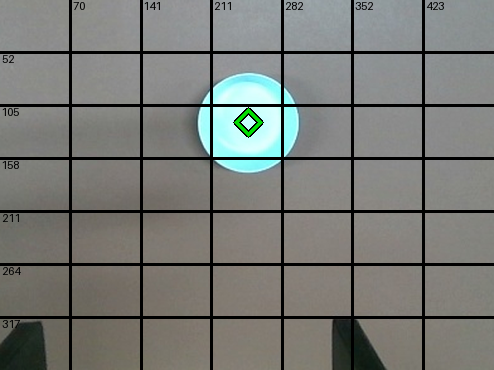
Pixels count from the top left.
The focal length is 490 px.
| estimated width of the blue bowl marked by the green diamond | 4.9 in. |
